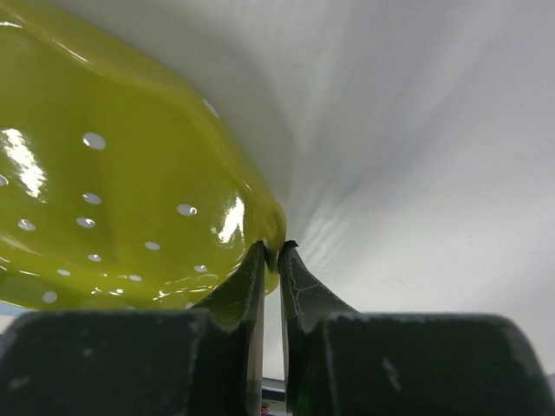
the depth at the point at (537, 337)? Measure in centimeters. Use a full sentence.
The distance between the lens and the point at (537, 337) is 23.5 cm.
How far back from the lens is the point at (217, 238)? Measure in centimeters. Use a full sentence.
Relative to the camera, the point at (217, 238) sits at a depth of 15.4 cm.
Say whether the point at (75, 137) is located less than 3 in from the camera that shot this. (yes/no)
no
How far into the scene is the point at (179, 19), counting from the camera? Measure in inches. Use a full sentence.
The point at (179, 19) is at a depth of 3.6 in.
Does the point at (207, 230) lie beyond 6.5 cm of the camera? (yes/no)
yes
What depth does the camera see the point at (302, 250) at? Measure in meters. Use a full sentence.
From the viewpoint of this photo, the point at (302, 250) is 0.173 m away.
